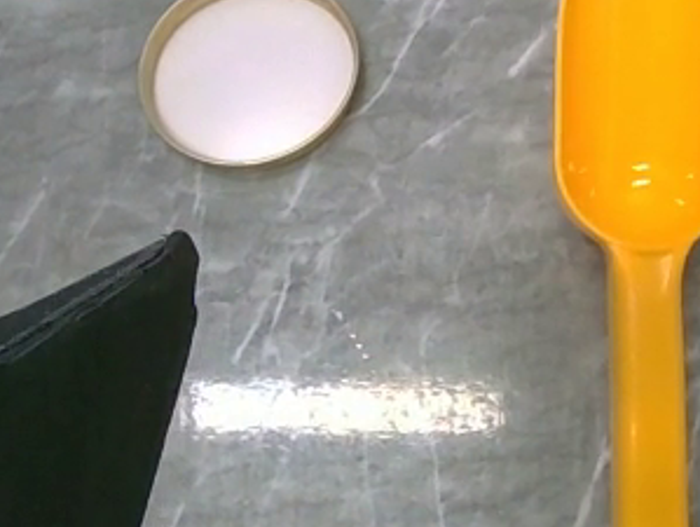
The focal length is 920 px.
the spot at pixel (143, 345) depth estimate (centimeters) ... 13.5
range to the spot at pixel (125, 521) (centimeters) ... 13.2
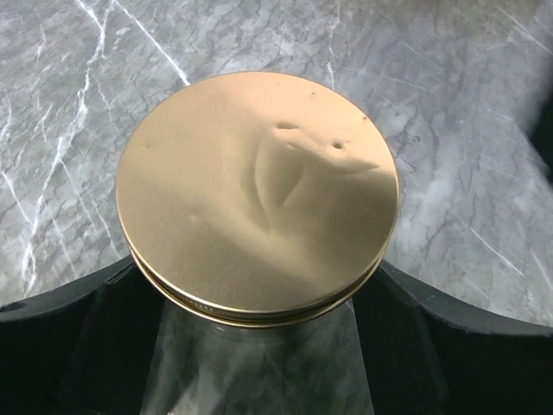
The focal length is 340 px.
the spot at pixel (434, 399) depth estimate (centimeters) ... 7.1
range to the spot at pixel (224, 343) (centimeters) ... 13.9
